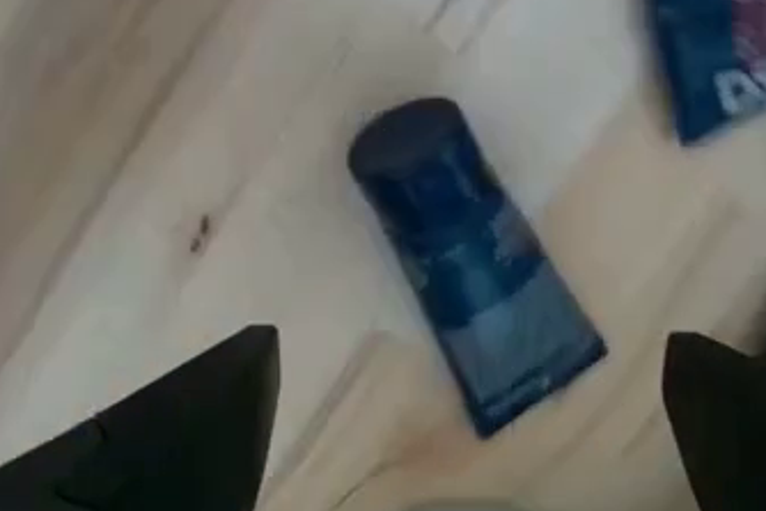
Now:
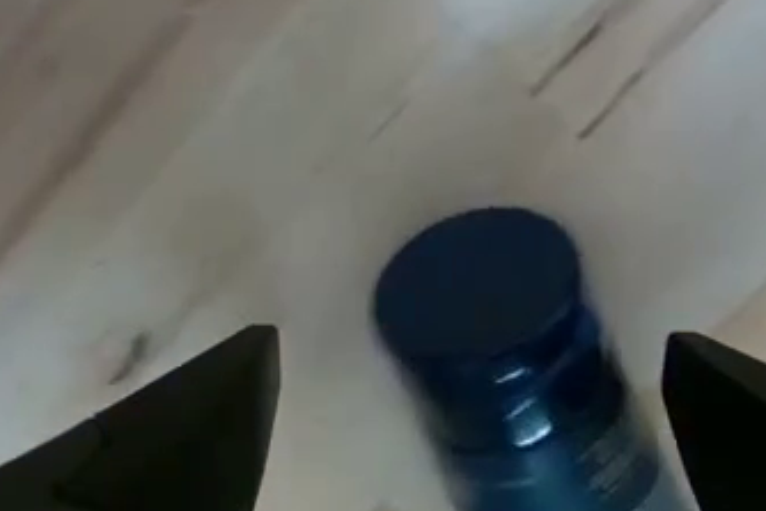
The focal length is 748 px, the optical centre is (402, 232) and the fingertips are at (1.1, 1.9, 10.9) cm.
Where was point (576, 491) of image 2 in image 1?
[488, 267]
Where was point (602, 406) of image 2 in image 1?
[494, 208]
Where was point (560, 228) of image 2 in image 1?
[457, 105]
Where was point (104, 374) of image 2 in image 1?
[186, 245]
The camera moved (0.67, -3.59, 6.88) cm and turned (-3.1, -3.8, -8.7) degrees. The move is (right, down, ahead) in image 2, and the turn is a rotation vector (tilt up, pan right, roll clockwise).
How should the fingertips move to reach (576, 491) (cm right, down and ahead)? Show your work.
Match in image 1: (488, 267)
Lens distortion: small
Corrected for the turn = (488, 267) rotated by (3.1, 3.8, 8.7) degrees = (535, 243)
Disparity in y = 243 - 491 = -248 px
Pixels from centre = 243 - 232 = 11 px
Depth = (focal length * move down - pixels from centre * move ahead) / disparity = (748 * (-3.59) - 11 * 6.88) / (-248) = (-2685.32 - 75.68) / (-248) = -2761 / (-248) = 11.1 cm
Right of the camera = (x - centre x) * depth / focal length = (576 - 402) * 11.1 / 748 = 2.6 cm
Down from the camera = (y - centre y) * depth / focal length = (491 - 232) * 11.1 / 748 = 3.8 cm
Offset = (right, down, depth) - fingertips = (2.6, 3.8, 11.1) - (1.1, 1.9, 10.9) = (1.5, 1.9, 0.2) cm
Between the fingers? no
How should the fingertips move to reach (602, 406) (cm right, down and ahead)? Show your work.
Match in image 1: (494, 208)
Lens distortion: small
Corrected for the turn = (494, 208) rotated by (3.1, 3.8, 8.7) degrees = (551, 185)
Disparity in y = 185 - 406 = -221 px
Pixels from centre = 185 - 232 = -47 px
Depth = (focal length * move down - pixels from centre * move ahead) / disparity = (748 * (-3.59) - (-47) * 6.88) / (-221) = (-2685.32 - (-323.36)) / (-221) = -2361.96 / (-221) = 10.7 cm
Right of the camera = (x - centre x) * depth / focal length = (602 - 402) * 10.7 / 748 = 2.9 cm
Down from the camera = (y - centre y) * depth / focal length = (406 - 232) * 10.7 / 748 = 2.5 cm
Offset = (right, down, depth) - fingertips = (2.9, 2.5, 10.7) - (1.1, 1.9, 10.9) = (1.8, 0.6, -0.2) cm
Between the fingers? yes
